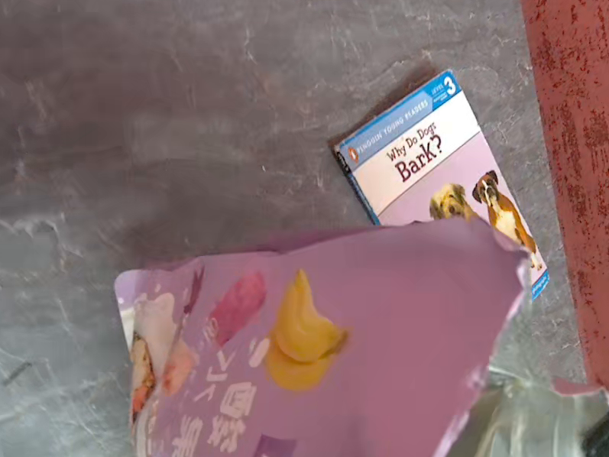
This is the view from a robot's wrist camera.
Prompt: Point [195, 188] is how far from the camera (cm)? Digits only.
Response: 36.5

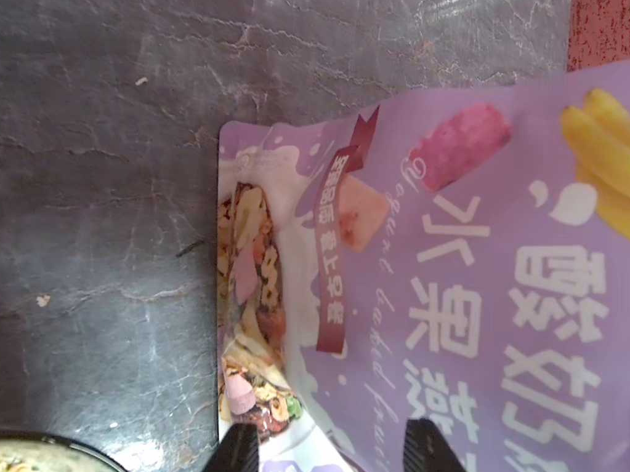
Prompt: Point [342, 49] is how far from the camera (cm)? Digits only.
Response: 25.6

